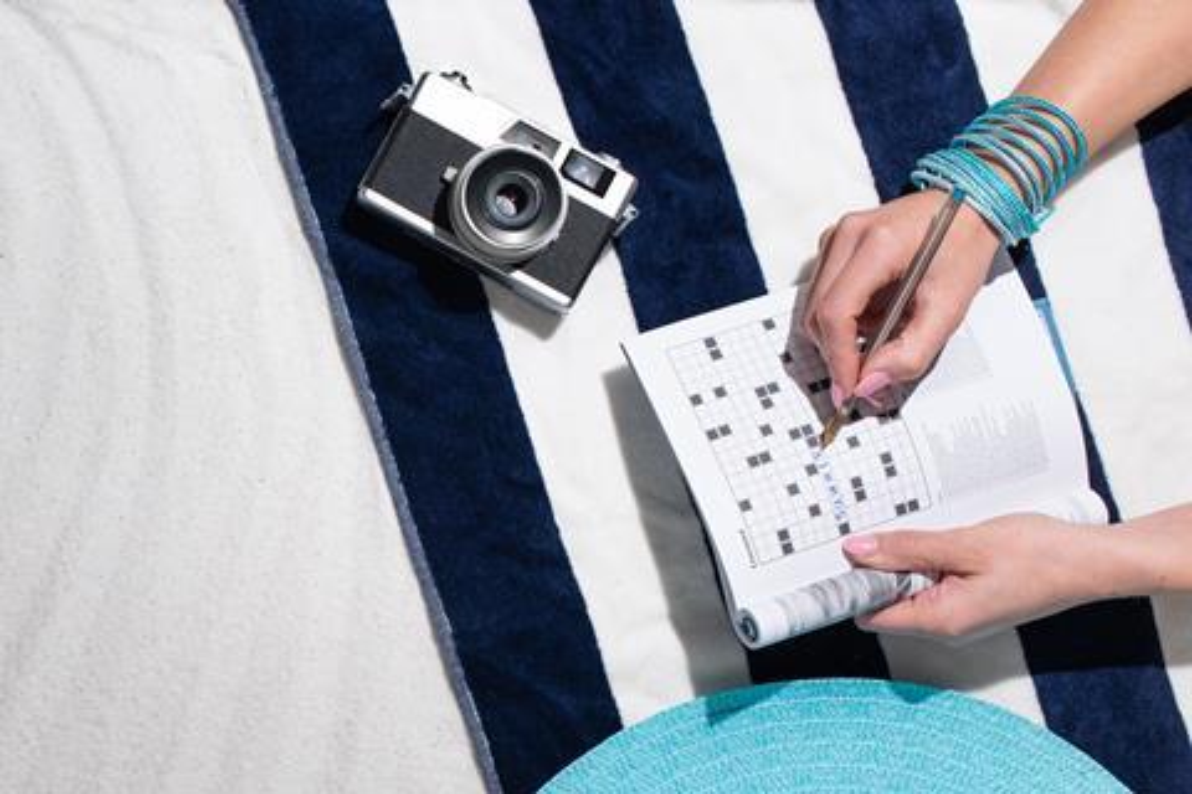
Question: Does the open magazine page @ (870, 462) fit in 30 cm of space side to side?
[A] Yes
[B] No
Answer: [A]

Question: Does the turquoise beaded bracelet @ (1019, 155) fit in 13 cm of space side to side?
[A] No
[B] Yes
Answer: [B]

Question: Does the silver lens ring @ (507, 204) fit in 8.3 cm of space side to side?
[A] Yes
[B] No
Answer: [A]

